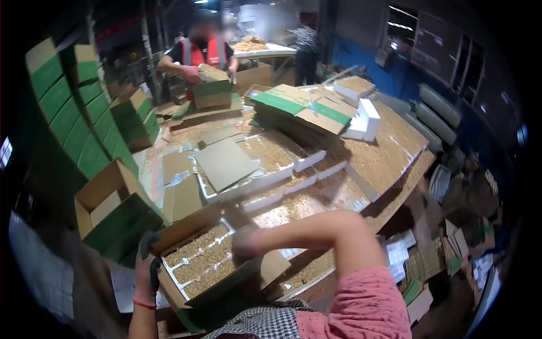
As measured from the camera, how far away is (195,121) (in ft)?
3.67

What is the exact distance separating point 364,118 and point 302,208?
26.59 inches

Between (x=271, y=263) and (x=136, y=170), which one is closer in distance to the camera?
(x=271, y=263)

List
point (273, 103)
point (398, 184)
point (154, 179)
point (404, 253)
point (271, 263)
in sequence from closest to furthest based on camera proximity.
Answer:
point (271, 263)
point (273, 103)
point (154, 179)
point (398, 184)
point (404, 253)

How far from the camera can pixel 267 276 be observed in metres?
0.48

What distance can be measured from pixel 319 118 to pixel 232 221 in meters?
0.50

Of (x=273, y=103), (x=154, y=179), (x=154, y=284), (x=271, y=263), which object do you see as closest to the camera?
(x=154, y=284)

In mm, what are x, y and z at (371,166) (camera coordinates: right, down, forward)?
(580, -4, 804)

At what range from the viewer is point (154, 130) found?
3.311ft

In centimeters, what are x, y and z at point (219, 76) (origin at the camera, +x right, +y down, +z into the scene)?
(-29.1, -59.0, 100.2)

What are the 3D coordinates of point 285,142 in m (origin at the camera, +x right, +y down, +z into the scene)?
(0.100, -0.110, 0.777)

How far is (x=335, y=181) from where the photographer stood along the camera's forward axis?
81.9cm

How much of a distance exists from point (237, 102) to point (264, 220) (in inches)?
34.60

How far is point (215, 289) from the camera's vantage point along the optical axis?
0.42 meters

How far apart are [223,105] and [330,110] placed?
0.75 meters

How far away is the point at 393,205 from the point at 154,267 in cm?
110.3

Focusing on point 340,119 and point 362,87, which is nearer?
point 340,119

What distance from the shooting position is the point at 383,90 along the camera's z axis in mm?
2284

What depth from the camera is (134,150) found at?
2.760 feet

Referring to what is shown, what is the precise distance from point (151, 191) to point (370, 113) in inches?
50.19

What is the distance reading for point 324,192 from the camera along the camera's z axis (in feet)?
2.57

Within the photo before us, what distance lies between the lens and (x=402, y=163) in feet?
2.71

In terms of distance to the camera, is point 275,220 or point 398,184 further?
point 398,184
